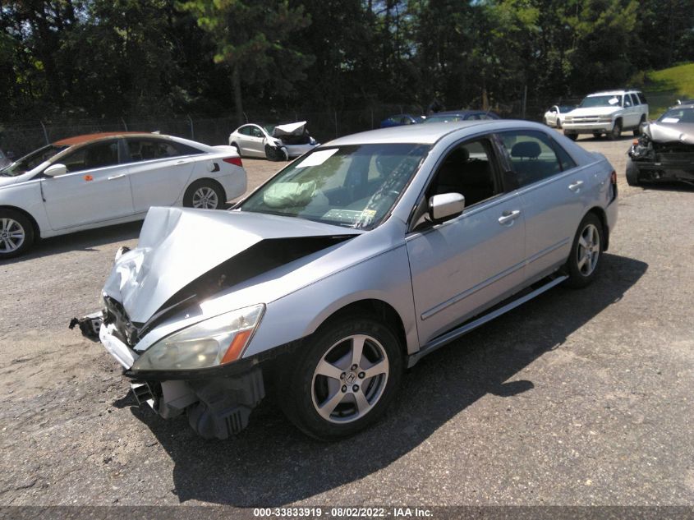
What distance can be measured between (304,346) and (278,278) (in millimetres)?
388

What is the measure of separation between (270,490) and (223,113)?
92.4 ft

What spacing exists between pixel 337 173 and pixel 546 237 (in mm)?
1772

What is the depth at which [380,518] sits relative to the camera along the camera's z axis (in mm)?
2369

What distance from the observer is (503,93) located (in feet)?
136

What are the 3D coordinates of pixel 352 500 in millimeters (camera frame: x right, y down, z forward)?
(27, 1132, 2479)

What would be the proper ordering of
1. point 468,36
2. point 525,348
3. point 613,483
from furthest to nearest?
point 468,36
point 525,348
point 613,483

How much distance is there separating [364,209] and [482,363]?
1.37 meters

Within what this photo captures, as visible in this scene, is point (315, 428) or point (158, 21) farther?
point (158, 21)

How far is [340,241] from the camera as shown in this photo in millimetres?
3057

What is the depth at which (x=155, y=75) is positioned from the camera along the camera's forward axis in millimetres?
24531

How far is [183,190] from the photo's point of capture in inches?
340

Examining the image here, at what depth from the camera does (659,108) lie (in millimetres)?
39938

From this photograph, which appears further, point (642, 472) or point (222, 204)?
point (222, 204)

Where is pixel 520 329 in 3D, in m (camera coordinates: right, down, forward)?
(1.38, 0.55, 4.21)

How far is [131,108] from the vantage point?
25.0 meters

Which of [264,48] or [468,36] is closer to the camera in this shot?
[264,48]

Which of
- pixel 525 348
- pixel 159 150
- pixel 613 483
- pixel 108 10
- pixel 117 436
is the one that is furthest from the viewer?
pixel 108 10

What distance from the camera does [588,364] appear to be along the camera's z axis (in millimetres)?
3602

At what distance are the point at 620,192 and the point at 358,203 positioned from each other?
8244 mm

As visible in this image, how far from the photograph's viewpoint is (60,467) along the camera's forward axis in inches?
112

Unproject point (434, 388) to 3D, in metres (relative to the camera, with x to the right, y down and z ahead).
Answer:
(0.57, 0.83, 3.41)

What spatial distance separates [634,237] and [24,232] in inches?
321
